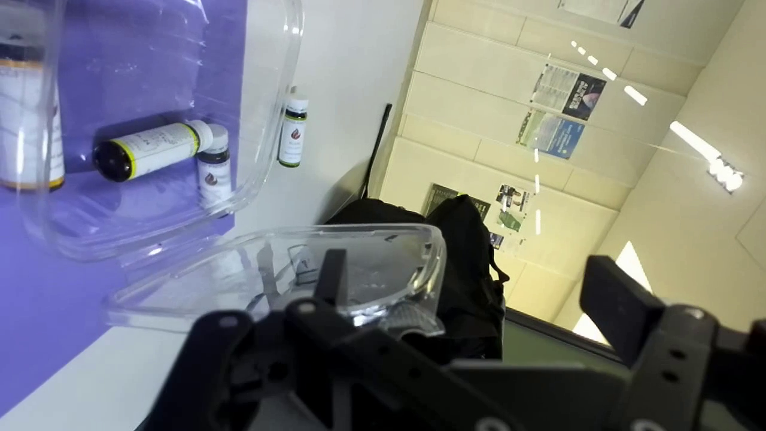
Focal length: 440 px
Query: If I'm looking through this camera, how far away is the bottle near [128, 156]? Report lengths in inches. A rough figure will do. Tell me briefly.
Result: Approximately 10 inches.
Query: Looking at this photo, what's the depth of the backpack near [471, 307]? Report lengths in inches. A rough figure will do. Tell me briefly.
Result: Roughly 28 inches from the viewpoint.
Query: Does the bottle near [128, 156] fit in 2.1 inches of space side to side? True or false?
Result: true
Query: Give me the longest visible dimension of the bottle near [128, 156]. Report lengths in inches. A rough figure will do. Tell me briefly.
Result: 3 inches.
